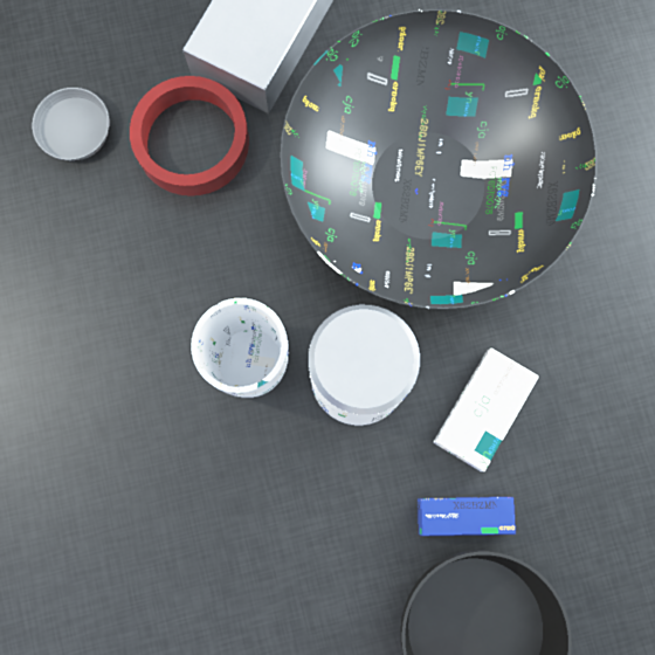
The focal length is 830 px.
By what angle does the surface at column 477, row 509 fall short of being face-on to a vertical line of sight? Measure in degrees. 0 deg
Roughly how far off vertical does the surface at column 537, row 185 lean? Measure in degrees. 53 deg
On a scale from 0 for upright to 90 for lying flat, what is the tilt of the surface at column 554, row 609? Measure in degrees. 6 deg
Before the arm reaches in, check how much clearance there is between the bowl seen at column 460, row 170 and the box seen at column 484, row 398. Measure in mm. 48 mm
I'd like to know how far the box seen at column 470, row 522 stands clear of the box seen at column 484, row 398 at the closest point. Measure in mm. 20 mm
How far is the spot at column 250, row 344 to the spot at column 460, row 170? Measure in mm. 225 mm
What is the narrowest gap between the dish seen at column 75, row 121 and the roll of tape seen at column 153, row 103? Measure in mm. 21 mm
